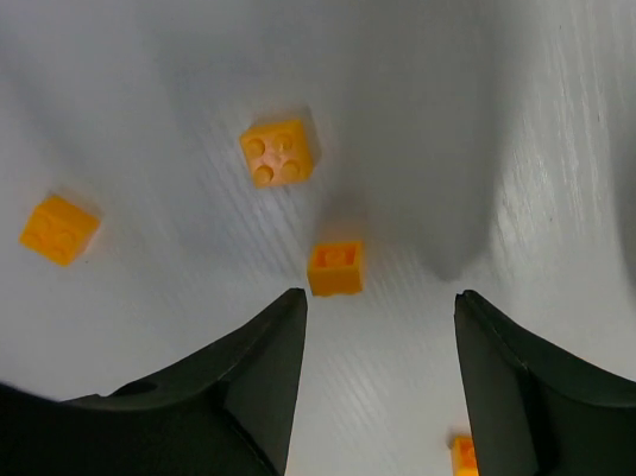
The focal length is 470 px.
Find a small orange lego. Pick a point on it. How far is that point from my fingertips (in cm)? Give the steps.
Where the fingertips would meet: at (379, 298), depth ≈ 14.9 cm
Small orange lego: at (61, 229), depth ≈ 14.5 cm
Forward = object depth - fingertip depth = 14.5 - 14.9 = -0.4 cm
Right of the fingertips ≈ -9.9 cm
Down from the fingertips ≈ -2.2 cm
Total distance = √(forward² + right² + down²) = √((-0.4)² + (-9.9)² + (-2.2)²) = 10.1 cm
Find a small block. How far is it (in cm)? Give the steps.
Position in the image: (275, 147)
Edges: (246, 159), (308, 147)
Size in pixels = √((308 - 246)² + (159 - 147)²) = 63 px
Actual size ≈ 1.8 cm
Depth = focal length × actual size / size in pixels = 470 × 1.8 / 63 = 13.4 cm
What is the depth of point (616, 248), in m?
0.150
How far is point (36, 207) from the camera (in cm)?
14.2
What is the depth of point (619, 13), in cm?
11.8
